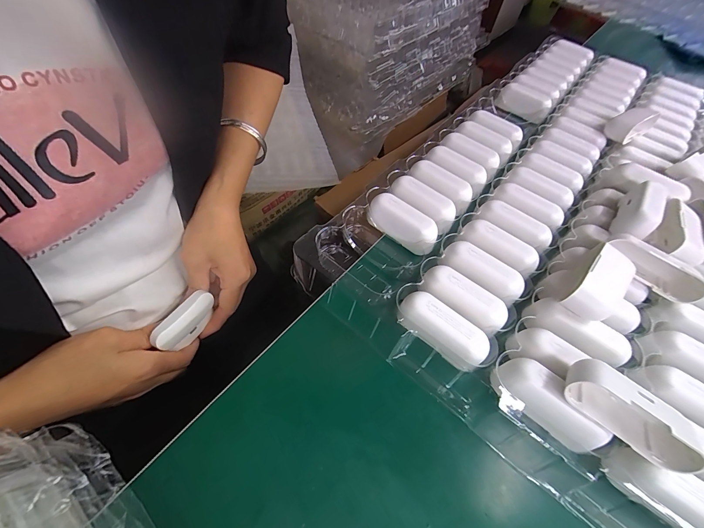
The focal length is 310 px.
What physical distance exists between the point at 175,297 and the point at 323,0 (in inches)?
30.13

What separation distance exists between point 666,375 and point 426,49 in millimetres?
885

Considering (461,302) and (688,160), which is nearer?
(461,302)

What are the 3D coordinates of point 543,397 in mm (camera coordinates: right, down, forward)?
(112, 79, 181)

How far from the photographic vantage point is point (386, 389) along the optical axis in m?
0.202

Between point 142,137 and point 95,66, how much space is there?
0.042 meters

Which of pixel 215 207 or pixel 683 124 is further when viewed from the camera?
pixel 683 124

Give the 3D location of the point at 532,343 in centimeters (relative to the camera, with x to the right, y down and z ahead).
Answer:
(11.7, 5.1, 20.1)

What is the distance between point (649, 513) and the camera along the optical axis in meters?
0.172

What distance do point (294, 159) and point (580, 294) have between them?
54.8 cm

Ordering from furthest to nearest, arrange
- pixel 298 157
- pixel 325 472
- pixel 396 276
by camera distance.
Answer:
pixel 298 157
pixel 396 276
pixel 325 472

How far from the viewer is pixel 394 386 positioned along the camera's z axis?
203 mm

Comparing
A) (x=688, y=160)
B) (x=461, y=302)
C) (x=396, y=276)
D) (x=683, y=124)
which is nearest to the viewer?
(x=461, y=302)

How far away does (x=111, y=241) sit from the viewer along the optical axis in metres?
0.243

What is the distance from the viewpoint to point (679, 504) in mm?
159

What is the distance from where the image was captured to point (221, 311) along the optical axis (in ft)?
1.050

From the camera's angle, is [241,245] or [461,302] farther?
[241,245]

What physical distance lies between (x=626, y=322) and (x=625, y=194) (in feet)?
0.433

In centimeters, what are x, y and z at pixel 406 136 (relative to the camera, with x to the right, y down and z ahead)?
(18.8, -44.4, 107.2)

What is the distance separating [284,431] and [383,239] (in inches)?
6.35

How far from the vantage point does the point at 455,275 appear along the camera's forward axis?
0.222 m

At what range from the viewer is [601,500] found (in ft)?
0.569

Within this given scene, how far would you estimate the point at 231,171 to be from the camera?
0.316 m
